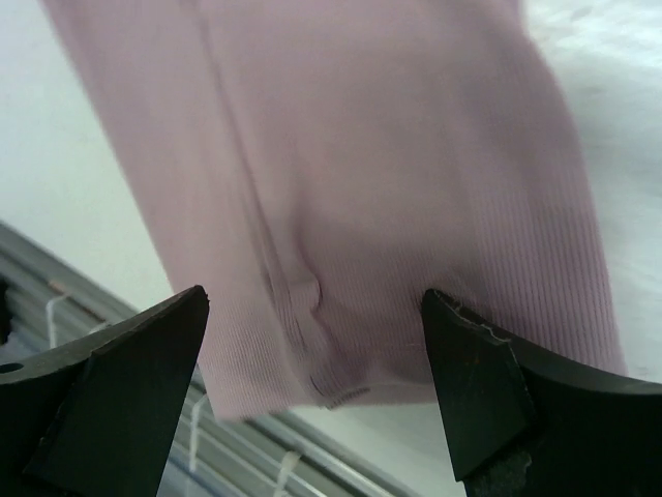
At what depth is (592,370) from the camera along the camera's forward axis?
79 millimetres

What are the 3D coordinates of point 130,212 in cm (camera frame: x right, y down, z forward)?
(-10.9, -2.3, 21.9)

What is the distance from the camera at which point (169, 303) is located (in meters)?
0.124

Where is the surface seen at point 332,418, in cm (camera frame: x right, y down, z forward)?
(0.1, 7.9, 19.5)

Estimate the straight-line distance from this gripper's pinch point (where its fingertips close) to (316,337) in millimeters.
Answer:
31

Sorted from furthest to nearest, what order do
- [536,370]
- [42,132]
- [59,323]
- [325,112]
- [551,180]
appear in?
[59,323]
[42,132]
[325,112]
[551,180]
[536,370]

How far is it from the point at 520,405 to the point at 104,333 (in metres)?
0.094

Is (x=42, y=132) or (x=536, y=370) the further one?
(x=42, y=132)

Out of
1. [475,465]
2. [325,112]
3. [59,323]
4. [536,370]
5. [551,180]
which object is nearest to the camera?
[536,370]

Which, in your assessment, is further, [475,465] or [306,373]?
[306,373]

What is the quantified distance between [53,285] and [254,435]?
0.641 ft

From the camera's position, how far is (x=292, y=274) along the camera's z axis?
0.574 ft

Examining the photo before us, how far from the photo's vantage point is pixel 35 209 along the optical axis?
26.6 centimetres

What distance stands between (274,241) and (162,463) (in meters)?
0.092

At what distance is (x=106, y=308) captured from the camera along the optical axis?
27.7 cm

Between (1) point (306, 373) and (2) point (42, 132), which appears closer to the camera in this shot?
(1) point (306, 373)

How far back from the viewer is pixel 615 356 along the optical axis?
0.413 feet

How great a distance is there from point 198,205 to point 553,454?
6.70 inches

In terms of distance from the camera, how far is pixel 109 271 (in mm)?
247

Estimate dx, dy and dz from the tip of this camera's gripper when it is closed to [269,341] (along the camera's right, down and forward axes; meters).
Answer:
(-0.023, 0.024, 0.041)

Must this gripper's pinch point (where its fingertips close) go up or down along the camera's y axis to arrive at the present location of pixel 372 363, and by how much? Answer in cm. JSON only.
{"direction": "down", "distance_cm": 2.9}

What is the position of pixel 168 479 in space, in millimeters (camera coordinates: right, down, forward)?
(-122, 168, 299)

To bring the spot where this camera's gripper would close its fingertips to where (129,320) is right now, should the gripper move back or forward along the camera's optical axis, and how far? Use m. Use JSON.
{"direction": "back", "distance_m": 0.040}

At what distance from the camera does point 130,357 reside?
0.309 ft

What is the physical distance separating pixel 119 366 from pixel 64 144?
0.195 meters

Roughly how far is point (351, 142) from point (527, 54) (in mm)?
60

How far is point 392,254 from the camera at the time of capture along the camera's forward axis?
0.149 meters
